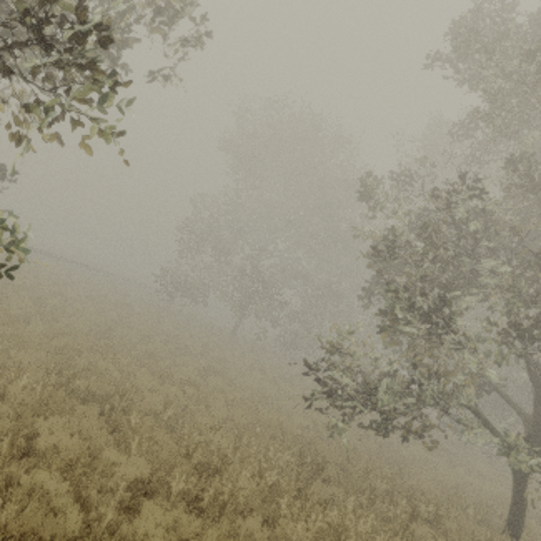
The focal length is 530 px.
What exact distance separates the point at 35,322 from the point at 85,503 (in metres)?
9.22

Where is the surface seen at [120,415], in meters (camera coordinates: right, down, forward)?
(-2.81, 2.62, 9.95)

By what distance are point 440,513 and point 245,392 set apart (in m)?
6.79

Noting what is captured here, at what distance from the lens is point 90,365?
12.9 meters

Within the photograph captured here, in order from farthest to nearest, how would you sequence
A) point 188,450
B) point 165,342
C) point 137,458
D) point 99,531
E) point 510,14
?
point 165,342 > point 510,14 > point 188,450 > point 137,458 > point 99,531

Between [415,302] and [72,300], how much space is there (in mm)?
17067

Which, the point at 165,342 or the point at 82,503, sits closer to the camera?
the point at 82,503

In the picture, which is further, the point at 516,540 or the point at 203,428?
the point at 516,540

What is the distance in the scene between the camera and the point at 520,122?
13433 millimetres

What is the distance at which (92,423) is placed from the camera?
904 cm

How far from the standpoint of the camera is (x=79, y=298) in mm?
23403

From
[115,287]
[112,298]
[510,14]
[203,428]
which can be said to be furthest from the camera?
[115,287]

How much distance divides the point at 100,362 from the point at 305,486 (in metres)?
5.52

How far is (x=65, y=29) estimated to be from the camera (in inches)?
164

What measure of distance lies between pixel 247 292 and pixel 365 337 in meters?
13.1

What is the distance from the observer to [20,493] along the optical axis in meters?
5.97

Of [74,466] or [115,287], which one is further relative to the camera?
[115,287]

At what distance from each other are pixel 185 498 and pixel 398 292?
17.6 feet

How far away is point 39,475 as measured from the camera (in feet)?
20.1

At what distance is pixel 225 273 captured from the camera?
33.5 meters
